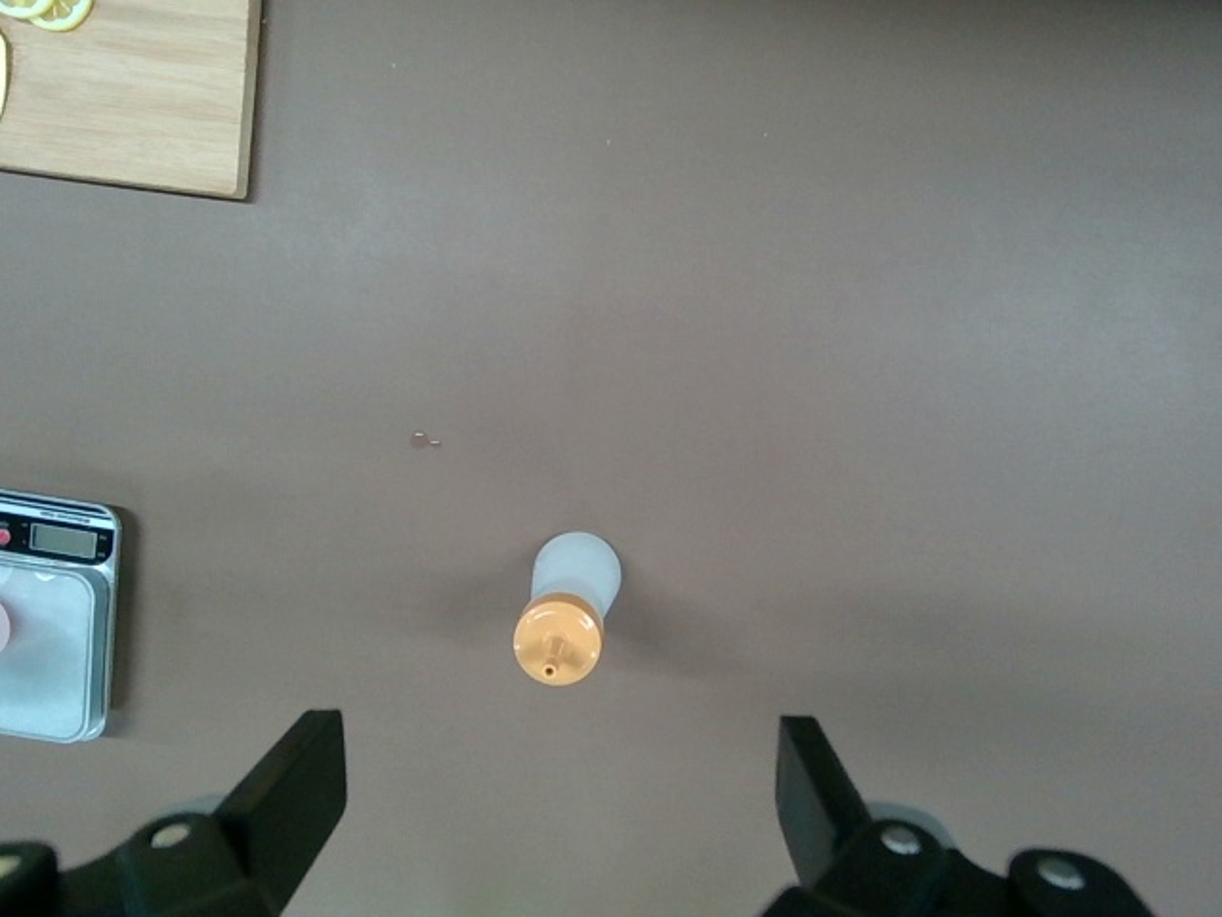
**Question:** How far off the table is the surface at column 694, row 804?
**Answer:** About 0 mm.

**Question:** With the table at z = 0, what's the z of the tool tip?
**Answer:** About 432 mm.

